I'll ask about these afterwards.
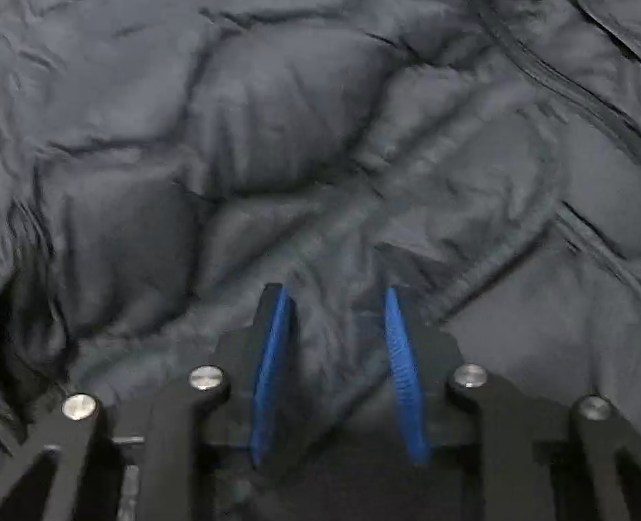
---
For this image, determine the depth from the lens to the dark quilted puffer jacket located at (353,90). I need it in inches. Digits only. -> 6.6
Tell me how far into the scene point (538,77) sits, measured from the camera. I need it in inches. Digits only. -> 6.9
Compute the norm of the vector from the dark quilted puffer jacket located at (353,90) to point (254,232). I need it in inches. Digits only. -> 2.8
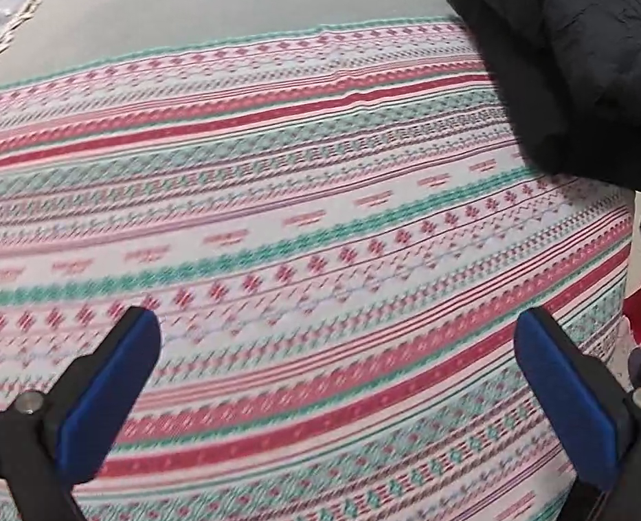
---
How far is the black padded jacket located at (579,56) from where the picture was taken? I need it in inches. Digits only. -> 13.7
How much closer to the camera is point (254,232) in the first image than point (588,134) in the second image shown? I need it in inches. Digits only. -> 7.9
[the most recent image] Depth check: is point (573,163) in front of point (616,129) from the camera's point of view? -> no
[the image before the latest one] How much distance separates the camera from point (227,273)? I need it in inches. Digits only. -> 6.7
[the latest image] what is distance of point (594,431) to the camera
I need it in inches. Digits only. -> 2.9
